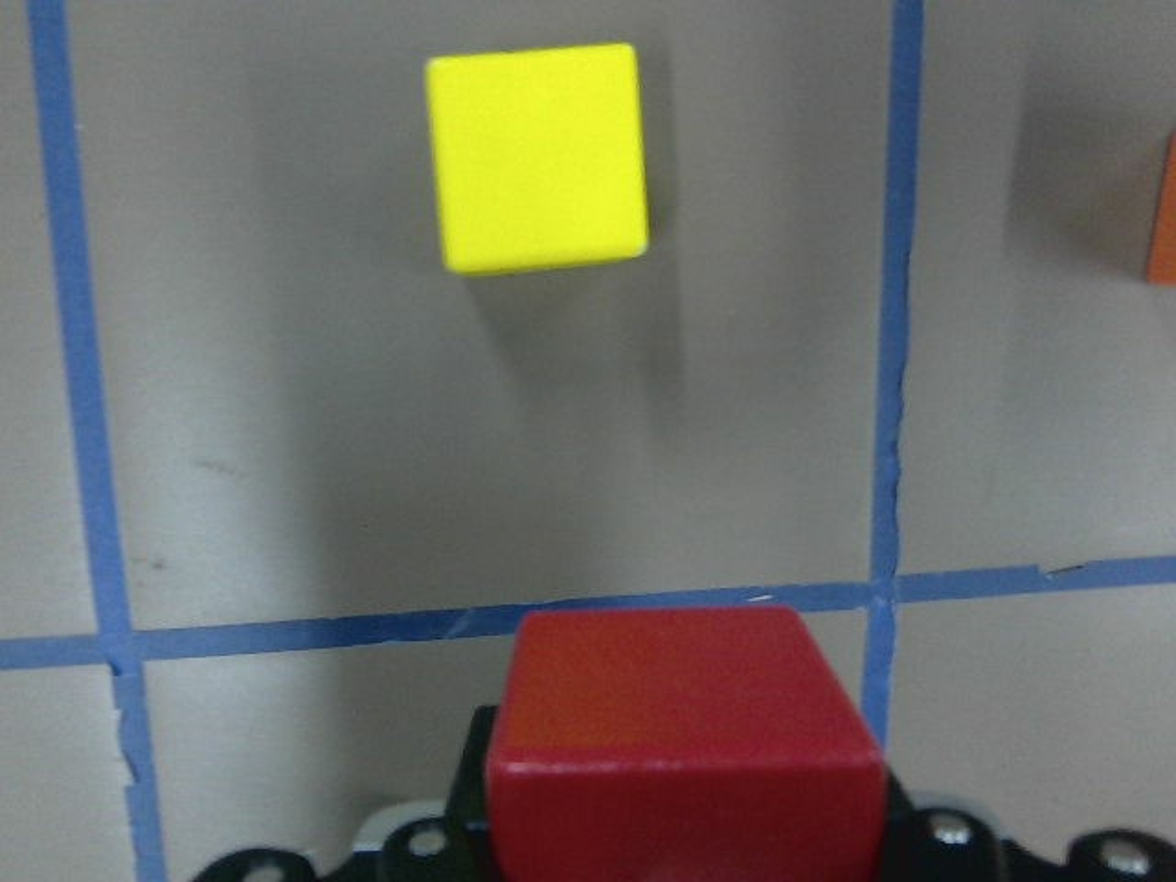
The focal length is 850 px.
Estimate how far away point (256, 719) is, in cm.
26.7
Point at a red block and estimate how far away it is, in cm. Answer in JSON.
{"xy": [675, 745], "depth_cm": 10.9}
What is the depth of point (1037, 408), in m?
0.268
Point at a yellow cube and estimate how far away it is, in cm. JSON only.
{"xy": [537, 127], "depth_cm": 19.8}
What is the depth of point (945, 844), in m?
0.104
